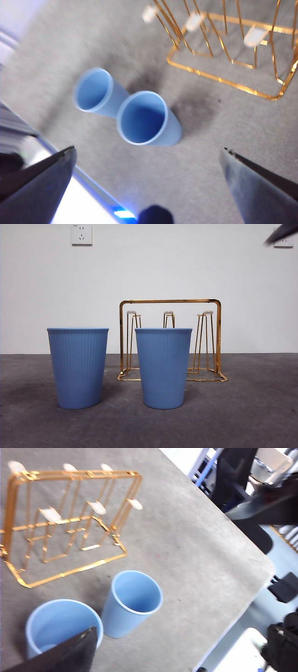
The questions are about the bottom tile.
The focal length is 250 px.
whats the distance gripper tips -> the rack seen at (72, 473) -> 372 millimeters
